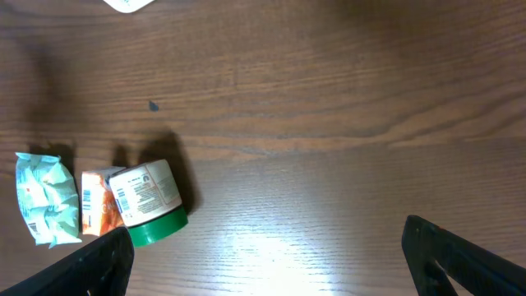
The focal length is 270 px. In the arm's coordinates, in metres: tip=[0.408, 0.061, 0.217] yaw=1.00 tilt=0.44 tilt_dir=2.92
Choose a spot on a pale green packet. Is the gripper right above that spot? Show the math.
Pale green packet: at (46, 191)
Spot straight below the gripper: (292, 173)
Error right in the image ≈ -0.319 m
Error up in the image ≈ -0.029 m
Image right, in the arm's axes = (cos(yaw), sin(yaw)) = (cos(1.00), sin(1.00)) = (0.540, 0.841)
Image up, in the arm's axes = (-sin(yaw), cos(yaw)) = (-0.841, 0.540)
Move = error right × image right + error up × image up = -0.319 × (0.540, 0.841) + (-0.029) × (-0.841, 0.540) = (-0.148, -0.284) m
Target = tip + move = (0.408, 0.061) + (-0.148, -0.284) = (0.260, -0.223) m
Distance to move = √((-0.148)² + (-0.284)²) = 0.320 m
Lined up (within 0.02 m)? 0.320 ≥ 0.02, so no
